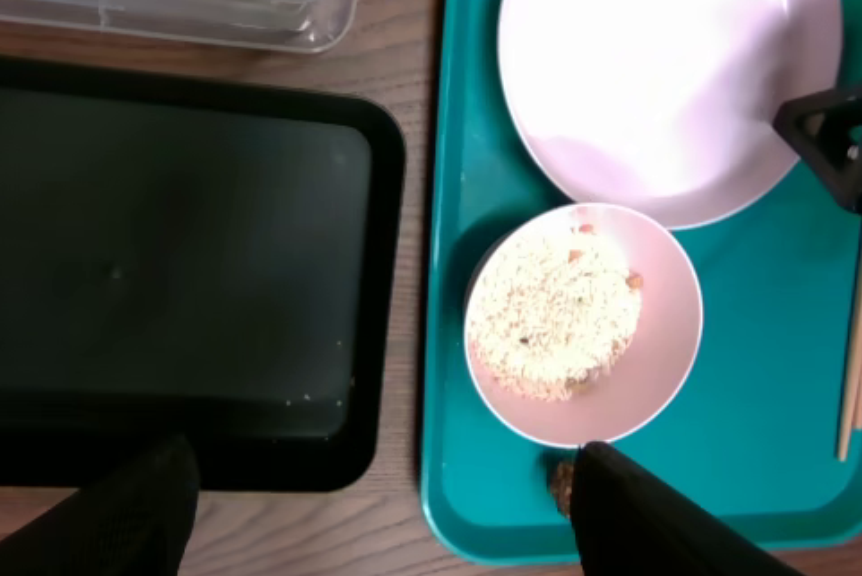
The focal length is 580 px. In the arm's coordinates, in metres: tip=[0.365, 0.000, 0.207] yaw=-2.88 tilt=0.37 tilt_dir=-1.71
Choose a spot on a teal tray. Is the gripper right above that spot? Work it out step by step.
Teal tray: pixel (737, 444)
Going straight down, the gripper lands at: (325, 275)
Gap right in the picture ≈ 0.250 m
Gap up in the picture ≈ -0.108 m
Picture right, in the arm's axes = (cos(yaw), sin(yaw)) = (cos(-2.88), sin(-2.88)) = (-0.966, -0.259)
Picture up, in the arm's axes = (-sin(yaw), cos(yaw)) = (0.259, -0.966)
Move = gap right · picture right + gap up · picture up = 0.250 · (-0.966, -0.259) + (-0.108) · (0.259, -0.966) = (-0.269, 0.040) m
Target = tip + move = (0.365, 0.000) + (-0.269, 0.040) = (0.096, 0.040) m
Distance to move = √((-0.269)² + 0.040²) = 0.272 m
Lined up (within 0.02 m)? 0.272 ≥ 0.02, so no
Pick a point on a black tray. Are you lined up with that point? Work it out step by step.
Black tray: pixel (112, 232)
Going straight down, the gripper lands at: (325, 275)
Gap right in the picture ≈ -0.105 m
Gap up in the picture ≈ 0.023 m
Picture right, in the arm's axes = (cos(yaw), sin(yaw)) = (cos(-2.88), sin(-2.88)) = (-0.966, -0.259)
Picture up, in the arm's axes = (-sin(yaw), cos(yaw)) = (0.259, -0.966)
Move = gap right · picture right + gap up · picture up = -0.105 · (-0.966, -0.259) + 0.023 · (0.259, -0.966) = (0.107, 0.005) m
Target = tip + move = (0.365, 0.000) + (0.107, 0.005) = (0.472, 0.005) m
Distance to move = √(0.107² + 0.005²) = 0.107 m
Lined up (within 0.02 m)? 0.107 ≥ 0.02, so no
